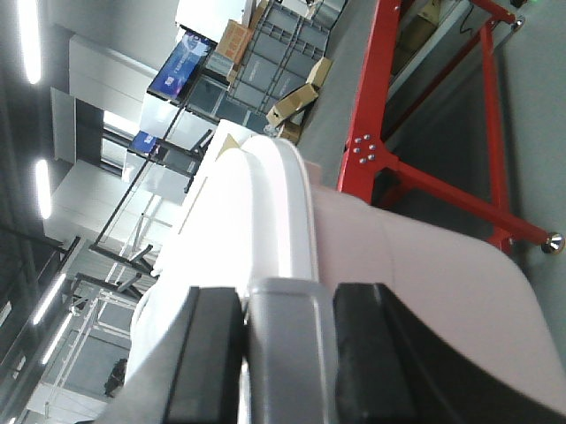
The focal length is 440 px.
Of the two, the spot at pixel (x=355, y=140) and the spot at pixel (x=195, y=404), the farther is the spot at pixel (x=355, y=140).
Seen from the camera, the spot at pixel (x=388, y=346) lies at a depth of 8.4 centimeters.
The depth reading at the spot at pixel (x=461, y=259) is 23.8 centimeters.
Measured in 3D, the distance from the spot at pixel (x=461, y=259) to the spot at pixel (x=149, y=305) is 26.0 centimeters.
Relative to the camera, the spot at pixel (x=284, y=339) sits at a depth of 10.1 centimeters.
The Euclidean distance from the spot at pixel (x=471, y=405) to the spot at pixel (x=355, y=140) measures 108.5 centimeters.
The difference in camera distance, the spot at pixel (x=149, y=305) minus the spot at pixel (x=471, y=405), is 31.0 centimeters.
